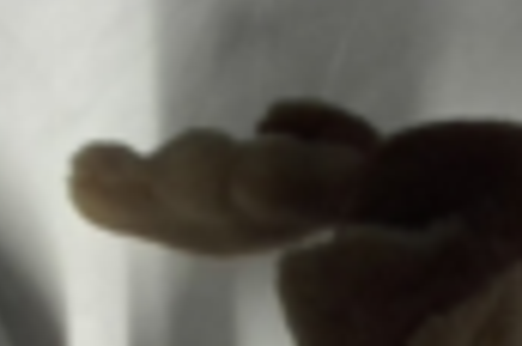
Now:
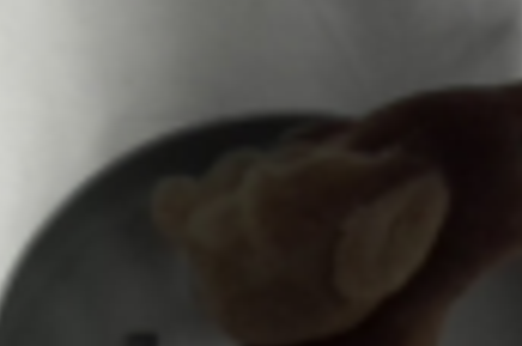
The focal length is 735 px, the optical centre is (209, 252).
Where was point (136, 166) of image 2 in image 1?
out of view
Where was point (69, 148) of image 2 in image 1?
out of view
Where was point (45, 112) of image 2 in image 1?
out of view
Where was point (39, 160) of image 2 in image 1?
out of view
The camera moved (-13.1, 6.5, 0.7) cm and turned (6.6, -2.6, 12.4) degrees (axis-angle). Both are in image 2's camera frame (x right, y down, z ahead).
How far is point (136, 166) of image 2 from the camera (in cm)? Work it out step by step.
Match in image 1: out of view, so can't triangulate
Estimated depth ≈ 20.1 cm
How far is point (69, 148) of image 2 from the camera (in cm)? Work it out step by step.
Match in image 1: out of view, so can't triangulate
Estimated depth ≈ 25.7 cm
